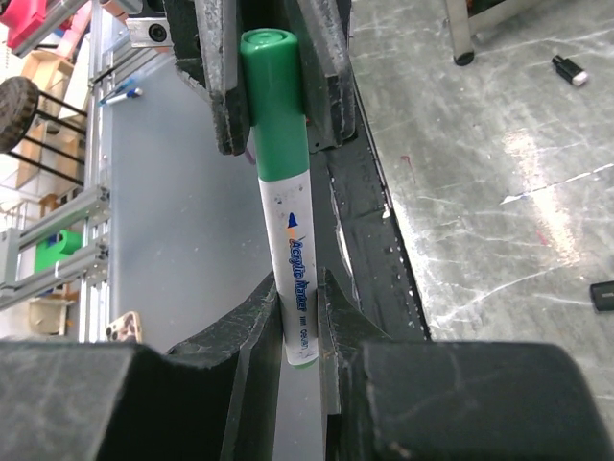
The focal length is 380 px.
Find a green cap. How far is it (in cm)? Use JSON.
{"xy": [270, 50], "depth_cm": 6.7}
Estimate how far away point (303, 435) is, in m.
0.420
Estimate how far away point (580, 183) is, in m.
0.362
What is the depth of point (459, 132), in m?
0.433
